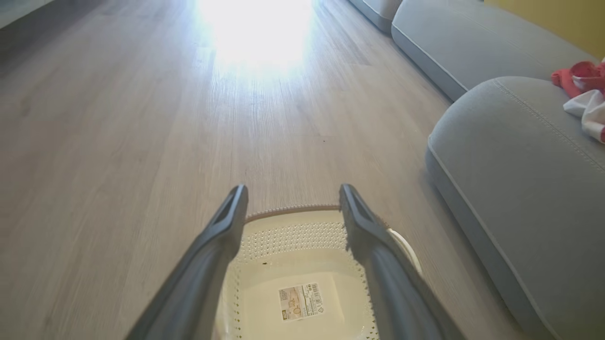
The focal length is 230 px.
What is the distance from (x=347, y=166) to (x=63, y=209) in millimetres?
714

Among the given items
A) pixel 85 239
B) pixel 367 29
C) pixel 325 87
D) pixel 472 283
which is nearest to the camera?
pixel 85 239

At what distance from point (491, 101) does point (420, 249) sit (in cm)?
37.6

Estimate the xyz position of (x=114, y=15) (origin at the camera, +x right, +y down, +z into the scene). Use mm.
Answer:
(-994, -790, 1190)

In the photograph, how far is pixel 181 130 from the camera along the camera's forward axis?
0.711 meters

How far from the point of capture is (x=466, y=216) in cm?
54.7

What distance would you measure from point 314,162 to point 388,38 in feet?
4.576

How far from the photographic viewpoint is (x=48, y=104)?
69.7 centimetres

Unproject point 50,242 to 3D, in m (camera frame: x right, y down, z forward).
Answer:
(-0.509, 0.163, 0.447)

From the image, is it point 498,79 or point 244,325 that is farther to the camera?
point 498,79

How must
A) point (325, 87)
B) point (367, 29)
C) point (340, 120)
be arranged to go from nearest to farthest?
point (340, 120)
point (325, 87)
point (367, 29)

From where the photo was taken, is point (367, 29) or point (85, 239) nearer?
point (85, 239)

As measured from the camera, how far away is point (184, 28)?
121.2cm

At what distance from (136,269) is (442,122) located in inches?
31.13

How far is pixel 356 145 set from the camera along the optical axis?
2.594 ft

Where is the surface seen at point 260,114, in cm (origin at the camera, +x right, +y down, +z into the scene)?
(-14.0, -16.9, 81.9)

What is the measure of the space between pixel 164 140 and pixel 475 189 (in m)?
0.822

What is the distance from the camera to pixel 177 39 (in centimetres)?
111.1

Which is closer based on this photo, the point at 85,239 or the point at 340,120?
the point at 85,239

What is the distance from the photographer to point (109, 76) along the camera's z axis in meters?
0.832

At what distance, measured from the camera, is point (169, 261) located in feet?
1.510

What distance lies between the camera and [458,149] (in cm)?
55.8

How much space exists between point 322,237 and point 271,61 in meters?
0.925
